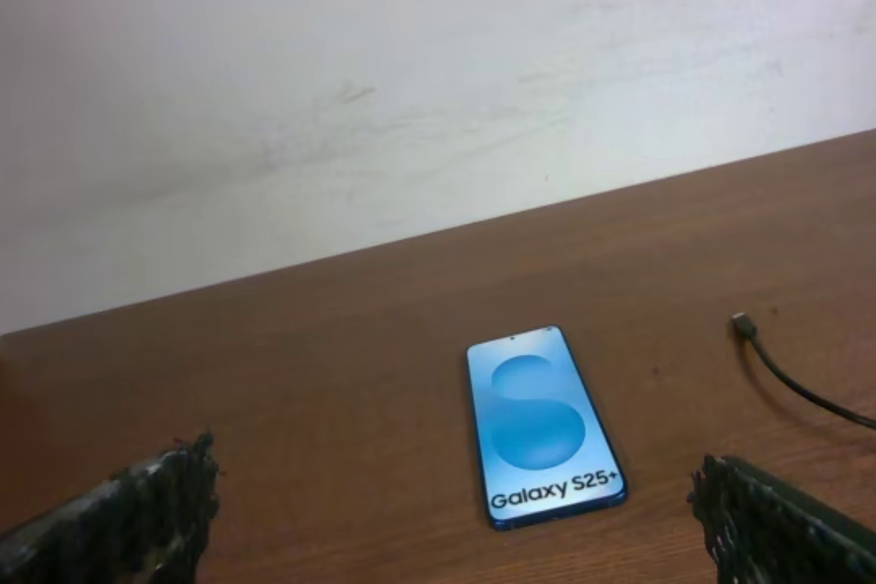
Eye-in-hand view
How wide is the phone from the gripper's point of view? Measure in centimeters.
Maybe 7.5 centimeters.
